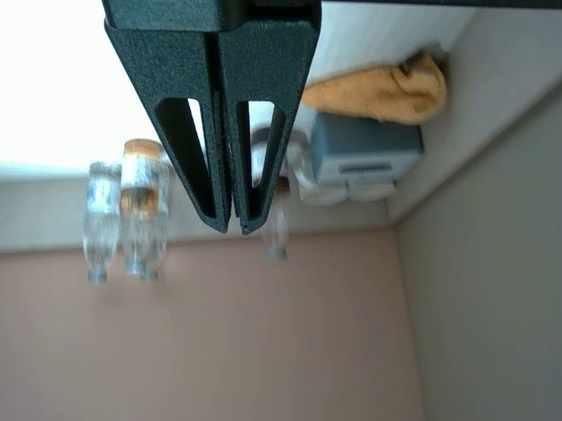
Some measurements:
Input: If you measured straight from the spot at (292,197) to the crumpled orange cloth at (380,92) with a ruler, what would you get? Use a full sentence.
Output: The direct distance between the spot at (292,197) and the crumpled orange cloth at (380,92) works out to 12.1 in.
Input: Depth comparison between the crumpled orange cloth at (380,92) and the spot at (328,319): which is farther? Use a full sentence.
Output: Comparing the spot at (328,319) and the crumpled orange cloth at (380,92), the more distant object is the spot at (328,319).
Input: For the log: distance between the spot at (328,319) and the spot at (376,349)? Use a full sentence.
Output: The straight-line distance between the spot at (328,319) and the spot at (376,349) is 4.0 in.
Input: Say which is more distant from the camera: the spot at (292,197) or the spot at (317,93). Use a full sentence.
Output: From the camera's viewpoint, the farther of the spot at (292,197) and the spot at (317,93) is the spot at (292,197).
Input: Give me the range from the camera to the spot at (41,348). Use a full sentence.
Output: The camera sees the spot at (41,348) at a depth of 28.4 in.
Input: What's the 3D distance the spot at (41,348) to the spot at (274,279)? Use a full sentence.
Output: The distance separating the spot at (41,348) and the spot at (274,279) is roughly 17.7 in.
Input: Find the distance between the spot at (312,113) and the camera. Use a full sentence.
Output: Relative to the camera, the spot at (312,113) sits at a depth of 25.8 in.
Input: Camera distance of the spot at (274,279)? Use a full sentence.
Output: The camera is separated from the spot at (274,279) by 30.5 in.
